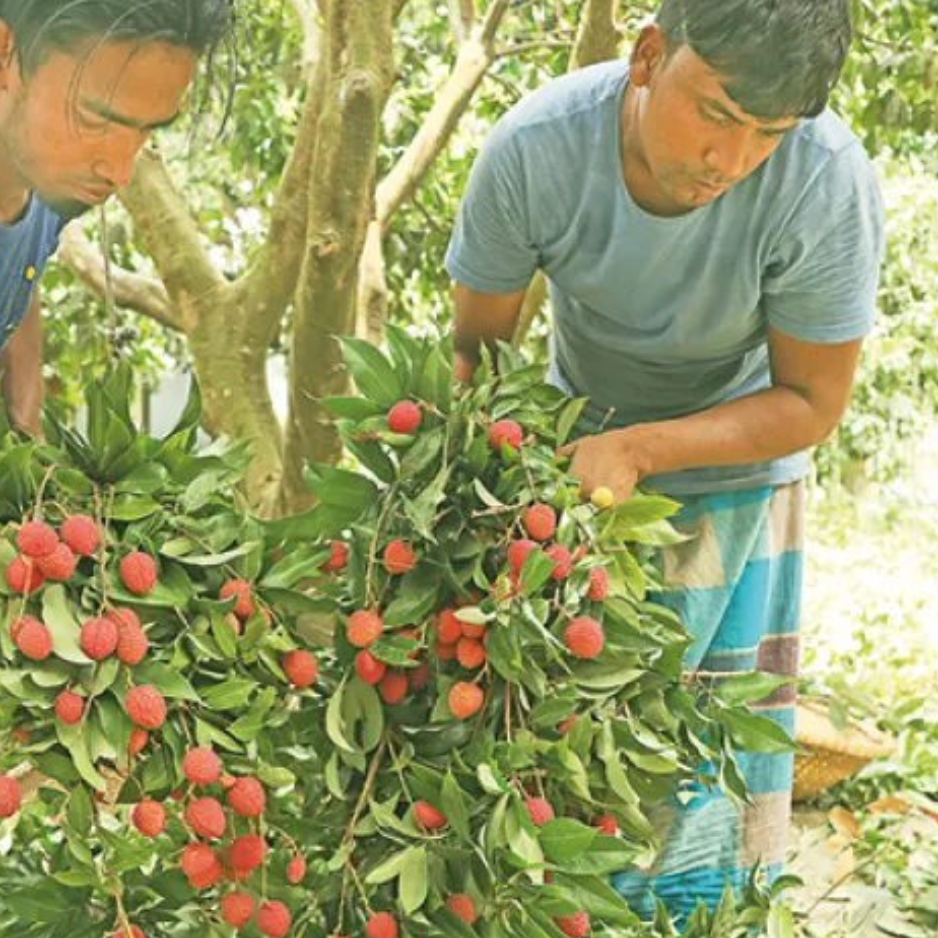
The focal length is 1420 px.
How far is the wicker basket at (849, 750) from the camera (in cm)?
311.1
